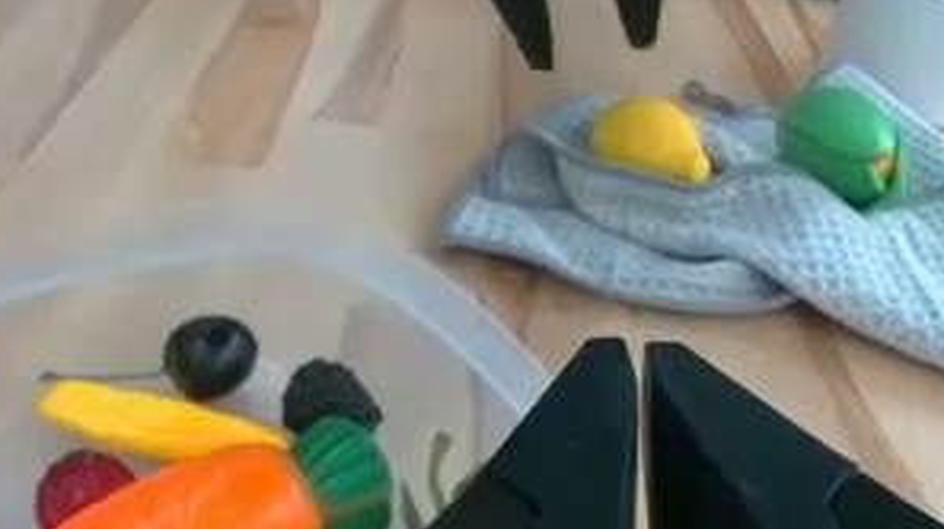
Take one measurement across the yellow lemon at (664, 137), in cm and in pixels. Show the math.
Real size ~ 4.4 cm
Edges: (599, 120), (704, 148)
Size in the image = sqrt((704 - 599)**2 + (148 - 120)**2) = 109 px
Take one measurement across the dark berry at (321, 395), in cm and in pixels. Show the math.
Real size ~ 2.2 cm
Edges: (281, 397), (367, 394)
Size in the image = sqrt((367 - 281)**2 + (397 - 394)**2) = 86 px
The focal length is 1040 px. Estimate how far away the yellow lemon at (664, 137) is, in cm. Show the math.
Distance = focal length * real size / size in the image = 1040 * 4.4 / 109 = 42.0 cm
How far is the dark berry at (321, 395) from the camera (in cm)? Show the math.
Distance = focal length * real size / size in the image = 1040 * 2.2 / 86 = 26.6 cm
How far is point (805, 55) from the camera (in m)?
0.634
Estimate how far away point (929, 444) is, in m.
0.342
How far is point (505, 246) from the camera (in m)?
0.386
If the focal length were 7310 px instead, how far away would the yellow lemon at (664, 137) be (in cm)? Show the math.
Distance = focal length * real size / size in the image = 7310 * 4.4 / 109 = 295.1 cm
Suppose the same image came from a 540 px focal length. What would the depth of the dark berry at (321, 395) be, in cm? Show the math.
Distance = focal length * real size / size in the image = 540 * 2.2 / 86 = 13.8 cm
